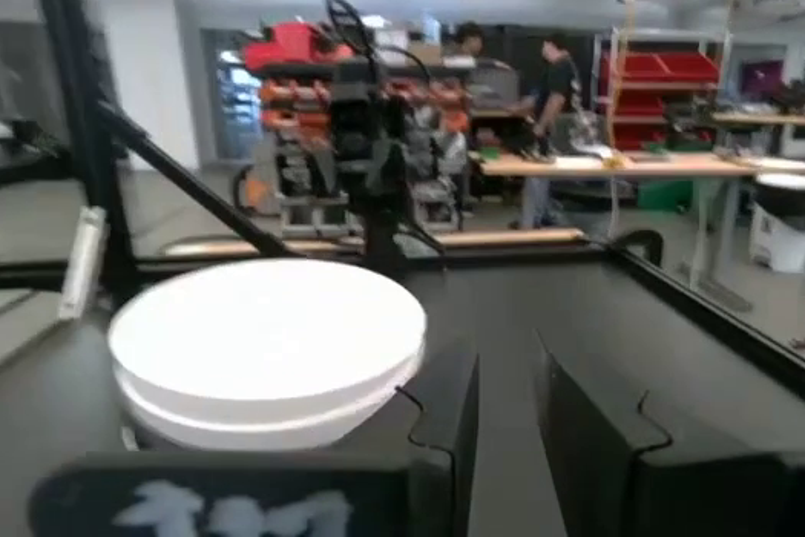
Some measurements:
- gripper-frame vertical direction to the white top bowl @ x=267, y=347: Down.
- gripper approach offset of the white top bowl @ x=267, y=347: 11.2 centimetres.
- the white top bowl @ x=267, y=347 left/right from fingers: Left 10.1 centimetres.
